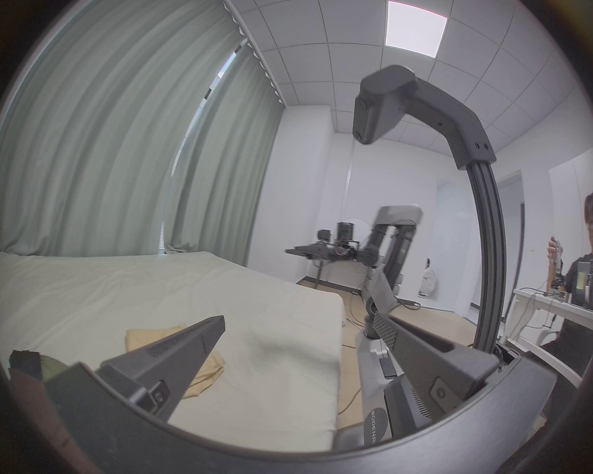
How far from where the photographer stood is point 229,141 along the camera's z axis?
1.530 metres

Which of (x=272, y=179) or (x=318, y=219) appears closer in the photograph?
(x=272, y=179)

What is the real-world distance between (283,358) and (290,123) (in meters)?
2.988

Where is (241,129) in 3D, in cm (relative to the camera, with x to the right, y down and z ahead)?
(-64.7, -126.8, 161.4)

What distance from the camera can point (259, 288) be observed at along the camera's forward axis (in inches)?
40.01

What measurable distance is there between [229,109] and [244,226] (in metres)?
1.479

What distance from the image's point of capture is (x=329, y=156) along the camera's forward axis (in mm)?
2841

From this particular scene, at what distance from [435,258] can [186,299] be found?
175.31 inches

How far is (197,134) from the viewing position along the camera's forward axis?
114.0 centimetres

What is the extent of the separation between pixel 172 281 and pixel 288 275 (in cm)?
166.5

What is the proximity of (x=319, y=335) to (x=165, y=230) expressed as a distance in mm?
1423

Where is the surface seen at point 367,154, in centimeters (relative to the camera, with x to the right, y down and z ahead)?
(135.5, -156.8, 268.4)

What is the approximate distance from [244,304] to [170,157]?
1.263 metres

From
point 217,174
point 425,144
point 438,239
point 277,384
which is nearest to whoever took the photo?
point 277,384

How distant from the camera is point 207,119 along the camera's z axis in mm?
1184

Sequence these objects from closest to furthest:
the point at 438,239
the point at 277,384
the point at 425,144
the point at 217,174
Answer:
1. the point at 277,384
2. the point at 217,174
3. the point at 425,144
4. the point at 438,239

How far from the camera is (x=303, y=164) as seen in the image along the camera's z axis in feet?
7.477

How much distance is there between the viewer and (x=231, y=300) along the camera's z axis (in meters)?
0.767

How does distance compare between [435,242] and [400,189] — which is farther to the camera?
[435,242]

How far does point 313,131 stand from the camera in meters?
2.258

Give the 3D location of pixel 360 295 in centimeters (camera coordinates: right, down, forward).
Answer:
(112.2, 101.3, 259.0)

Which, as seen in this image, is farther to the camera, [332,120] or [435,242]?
[435,242]

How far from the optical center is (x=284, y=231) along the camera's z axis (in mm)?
2306
